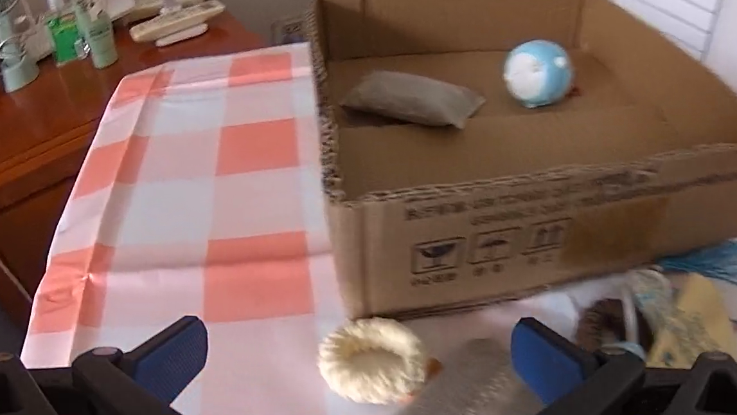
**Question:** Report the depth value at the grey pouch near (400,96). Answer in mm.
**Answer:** 294 mm

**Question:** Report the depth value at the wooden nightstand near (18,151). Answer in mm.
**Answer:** 428 mm

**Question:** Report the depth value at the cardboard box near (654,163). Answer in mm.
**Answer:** 173 mm

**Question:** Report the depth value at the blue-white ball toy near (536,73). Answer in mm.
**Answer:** 293 mm

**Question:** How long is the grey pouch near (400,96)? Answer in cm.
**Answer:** 8.2 cm

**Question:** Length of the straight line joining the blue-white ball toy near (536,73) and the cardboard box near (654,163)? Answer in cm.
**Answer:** 13.9 cm

